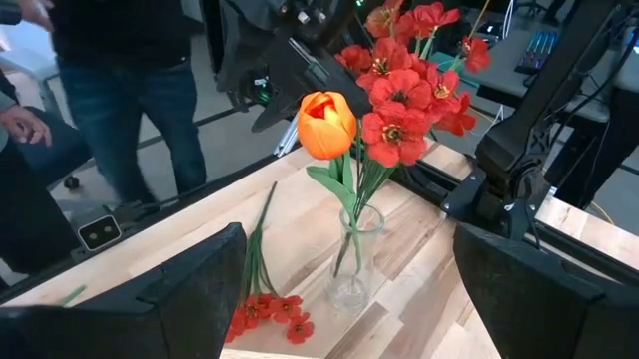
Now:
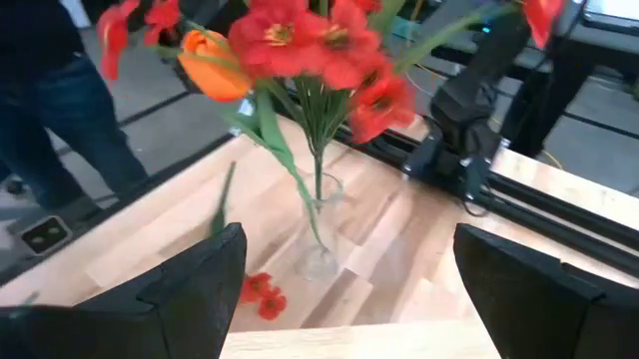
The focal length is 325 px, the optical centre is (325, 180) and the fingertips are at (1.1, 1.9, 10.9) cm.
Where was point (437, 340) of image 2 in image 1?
out of view
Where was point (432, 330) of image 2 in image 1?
out of view
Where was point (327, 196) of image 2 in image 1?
[368, 228]
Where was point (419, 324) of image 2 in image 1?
out of view
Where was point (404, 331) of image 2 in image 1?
out of view
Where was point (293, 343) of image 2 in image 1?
out of view
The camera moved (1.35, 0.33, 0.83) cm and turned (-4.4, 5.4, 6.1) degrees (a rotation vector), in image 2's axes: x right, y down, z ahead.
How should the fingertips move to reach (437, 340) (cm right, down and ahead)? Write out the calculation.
Match in image 1: out of view, so can't triangulate
Depth: about 22.2 cm
Right of the camera: about 7.7 cm
Down from the camera: about 11.1 cm
From the fingertips = (right, down, depth) - fingertips = (7.7, 11.1, 22.2) - (1.1, 1.9, 10.9) = (6.6, 9.2, 11.3) cm
Is that point where the fingertips would close? no
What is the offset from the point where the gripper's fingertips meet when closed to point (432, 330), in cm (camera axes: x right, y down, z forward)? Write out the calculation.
Match in image 1: out of view, so can't triangulate
Depth: about 22.7 cm
Right of the camera: about 7.6 cm
Down from the camera: about 10.6 cm
From the fingertips = (right, down, depth) - fingertips = (7.6, 10.6, 22.7) - (1.1, 1.9, 10.9) = (6.5, 8.7, 11.8) cm
Is that point where the fingertips would close? no
